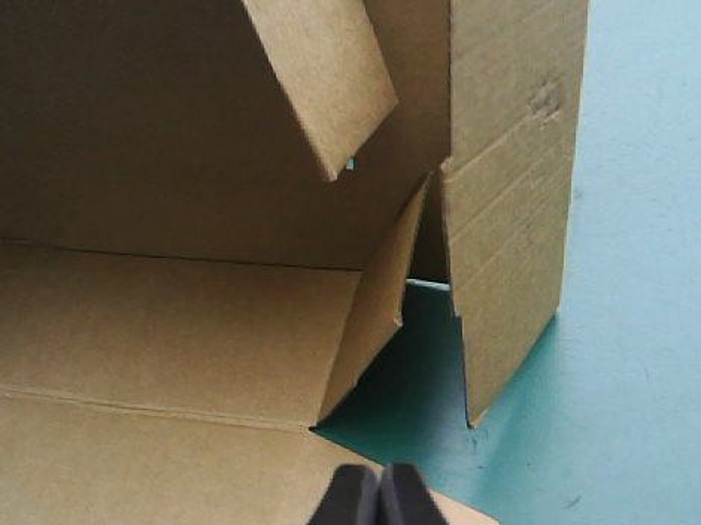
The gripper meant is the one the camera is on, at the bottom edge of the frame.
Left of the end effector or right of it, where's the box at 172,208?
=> left
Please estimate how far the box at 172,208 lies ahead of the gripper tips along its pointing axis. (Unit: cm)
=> around 28.4 centimetres
